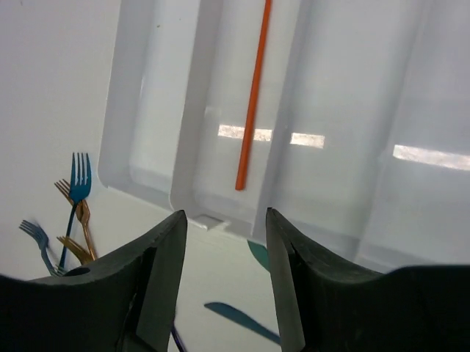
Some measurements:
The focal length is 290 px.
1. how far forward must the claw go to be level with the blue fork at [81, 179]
143mm
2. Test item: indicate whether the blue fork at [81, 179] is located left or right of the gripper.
Left
